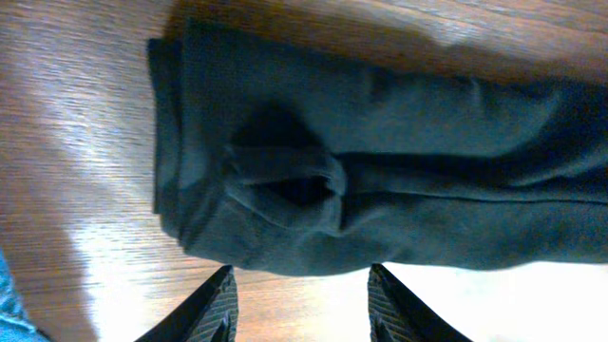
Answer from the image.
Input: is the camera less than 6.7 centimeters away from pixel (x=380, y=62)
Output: No.
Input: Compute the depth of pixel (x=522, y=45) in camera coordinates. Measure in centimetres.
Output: Approximately 13.4 centimeters.
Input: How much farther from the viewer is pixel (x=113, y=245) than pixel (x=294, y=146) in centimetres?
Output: Approximately 4.5 centimeters.
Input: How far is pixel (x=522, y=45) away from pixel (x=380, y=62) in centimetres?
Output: Approximately 6.6 centimeters.
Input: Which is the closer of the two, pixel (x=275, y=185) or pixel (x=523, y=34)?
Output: Pixel (x=275, y=185).
